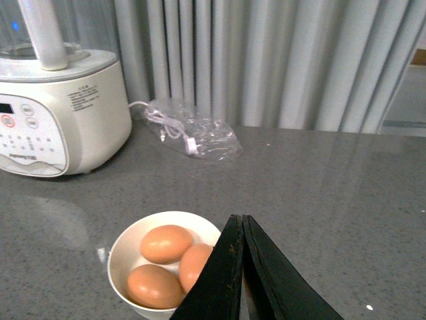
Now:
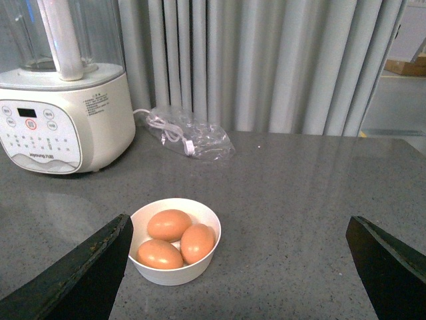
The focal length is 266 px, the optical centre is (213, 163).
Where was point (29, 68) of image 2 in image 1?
[7, 55]
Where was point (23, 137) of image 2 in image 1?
[0, 135]
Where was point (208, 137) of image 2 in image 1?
[211, 134]
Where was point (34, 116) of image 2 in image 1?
[11, 112]
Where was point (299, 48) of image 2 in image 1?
[315, 34]
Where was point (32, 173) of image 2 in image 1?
[14, 174]
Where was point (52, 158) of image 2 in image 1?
[34, 159]
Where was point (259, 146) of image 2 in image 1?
[268, 144]
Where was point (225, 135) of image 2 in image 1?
[231, 132]
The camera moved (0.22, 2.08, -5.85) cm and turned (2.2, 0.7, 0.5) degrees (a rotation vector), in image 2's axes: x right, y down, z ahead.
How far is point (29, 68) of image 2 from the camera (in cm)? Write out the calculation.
In image 1: (7, 55)
Lens distortion: small
Without the rotation = (7, 55) rotated by (-2.2, -0.7, -0.5) degrees = (4, 68)
Shift in x = 4 − 29 = -25 px
Pixels from centre = 4 − 213 = -209 px
Depth = (focal length × move right − pixels from centre × move ahead) / shift = (266 × 0.22 − (-209) × (-5.85)) / (-25) = (58.52 − 1222.65) / (-25) = -1164.13 / (-25) = 46.6 cm
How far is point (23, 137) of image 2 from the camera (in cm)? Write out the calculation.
In image 1: (0, 135)
Lens distortion: small
Without the rotation = (0, 135) rotated by (-2.2, -0.7, -0.5) degrees = (-5, 147)
Shift in x = -5 − 23 = -28 px
Pixels from centre = -5 − 213 = -218 px
Depth = (focal length × move right − pixels from centre × move ahead) / shift = (266 × 0.22 − (-218) × (-5.85)) / (-28) = (58.52 − 1275.3) / (-28) = -1216.78 / (-28) = 43.5 cm
